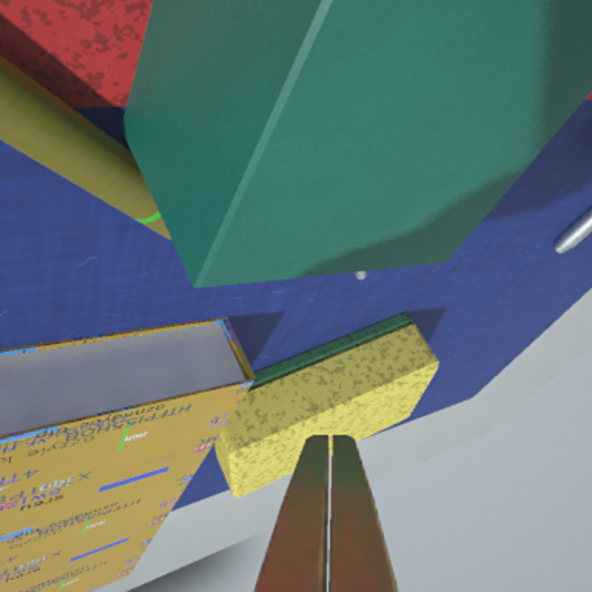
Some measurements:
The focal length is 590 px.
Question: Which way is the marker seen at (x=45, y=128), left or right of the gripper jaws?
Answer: left

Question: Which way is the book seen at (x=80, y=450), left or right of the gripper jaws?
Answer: left

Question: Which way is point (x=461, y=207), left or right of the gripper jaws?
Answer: right

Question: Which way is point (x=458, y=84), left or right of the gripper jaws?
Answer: right

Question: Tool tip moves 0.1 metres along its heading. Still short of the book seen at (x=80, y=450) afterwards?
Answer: no

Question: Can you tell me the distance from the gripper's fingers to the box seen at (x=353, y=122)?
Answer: 5.5 centimetres

